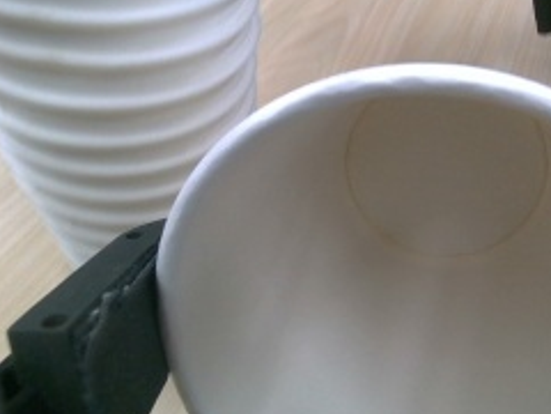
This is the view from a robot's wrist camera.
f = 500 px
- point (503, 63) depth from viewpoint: 35.0cm.
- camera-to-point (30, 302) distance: 22.7cm.
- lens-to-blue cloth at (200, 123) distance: Not in the image.
